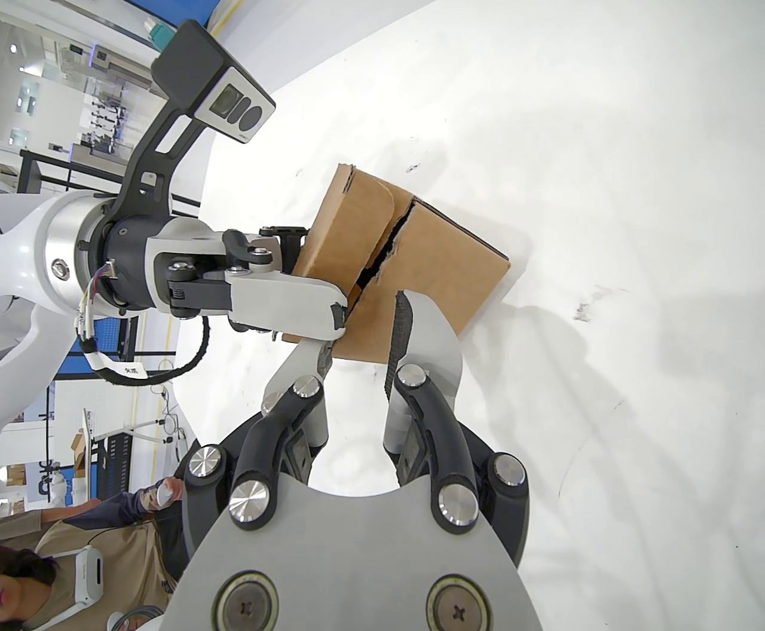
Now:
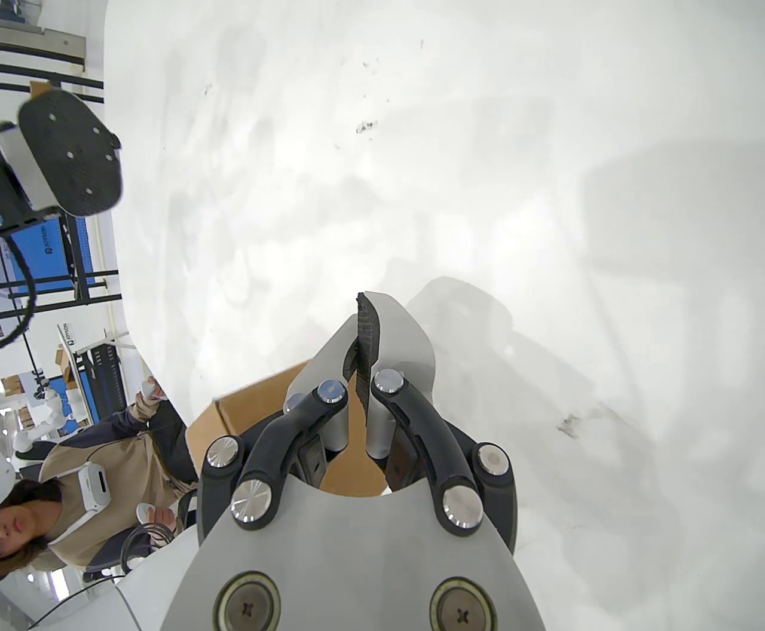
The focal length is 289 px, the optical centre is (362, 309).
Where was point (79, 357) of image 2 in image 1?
[95, 444]
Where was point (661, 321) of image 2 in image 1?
[611, 220]
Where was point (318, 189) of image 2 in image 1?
hidden
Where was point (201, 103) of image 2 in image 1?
[293, 181]
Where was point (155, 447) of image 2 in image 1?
[156, 538]
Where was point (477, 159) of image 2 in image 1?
[484, 167]
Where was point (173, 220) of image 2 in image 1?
hidden
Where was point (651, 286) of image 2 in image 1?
[598, 203]
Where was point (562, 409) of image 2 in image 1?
[570, 302]
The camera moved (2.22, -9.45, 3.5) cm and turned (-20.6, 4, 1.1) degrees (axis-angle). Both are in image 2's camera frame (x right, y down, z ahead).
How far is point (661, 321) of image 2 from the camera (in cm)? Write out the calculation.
Match in image 1: (611, 220)
Lens distortion: too large to triangulate
Depth by eye ≈ 7.9 cm
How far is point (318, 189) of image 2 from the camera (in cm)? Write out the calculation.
Match in image 1: hidden, so can't triangulate
Depth by eye ≈ 16.4 cm
